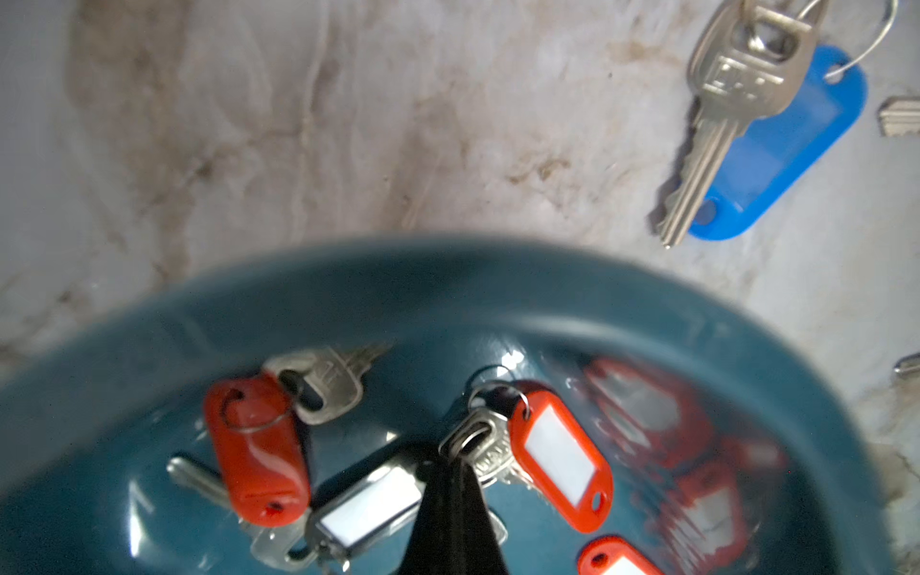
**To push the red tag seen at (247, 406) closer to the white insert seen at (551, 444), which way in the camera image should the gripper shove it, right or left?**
right

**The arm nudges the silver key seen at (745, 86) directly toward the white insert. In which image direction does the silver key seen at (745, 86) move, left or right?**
left

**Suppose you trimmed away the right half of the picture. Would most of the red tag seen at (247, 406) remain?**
yes

